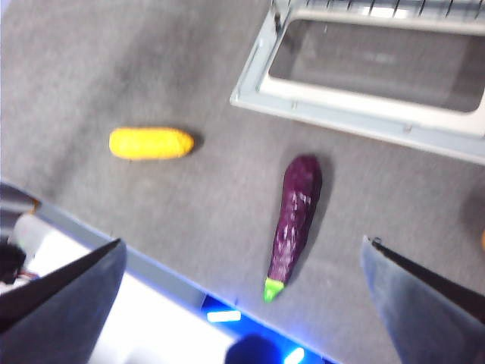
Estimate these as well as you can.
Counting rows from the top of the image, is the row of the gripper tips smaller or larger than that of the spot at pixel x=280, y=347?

The row number is smaller for the gripper tips.

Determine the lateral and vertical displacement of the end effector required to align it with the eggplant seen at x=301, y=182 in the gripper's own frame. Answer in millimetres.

Shift 58 millimetres right and 61 millimetres down.

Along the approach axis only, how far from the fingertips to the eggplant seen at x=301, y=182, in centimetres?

Something like 22.4 centimetres.

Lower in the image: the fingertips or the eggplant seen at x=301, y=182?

The fingertips are lower in the image.

